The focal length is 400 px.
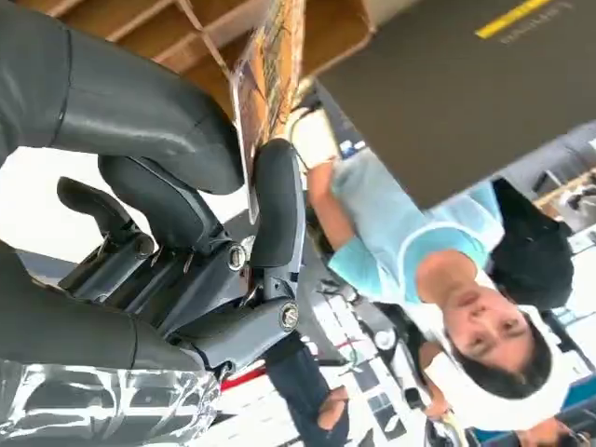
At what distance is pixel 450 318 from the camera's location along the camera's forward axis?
873 millimetres

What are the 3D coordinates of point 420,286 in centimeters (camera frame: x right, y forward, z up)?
(27.5, 93.8, -14.3)

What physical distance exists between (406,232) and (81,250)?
0.668 meters

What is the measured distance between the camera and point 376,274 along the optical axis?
38.15 inches

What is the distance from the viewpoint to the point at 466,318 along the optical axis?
851mm

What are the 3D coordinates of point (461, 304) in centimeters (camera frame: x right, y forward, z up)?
(33.6, 86.2, -16.9)

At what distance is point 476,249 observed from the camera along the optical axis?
931 mm

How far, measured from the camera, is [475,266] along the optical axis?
0.913 meters

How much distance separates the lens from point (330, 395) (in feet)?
7.947

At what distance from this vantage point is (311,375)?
7.954 ft

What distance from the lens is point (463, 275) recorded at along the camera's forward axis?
89.4cm

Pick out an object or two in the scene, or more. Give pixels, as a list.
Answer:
- card (269, 88)

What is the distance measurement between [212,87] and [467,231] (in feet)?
2.576
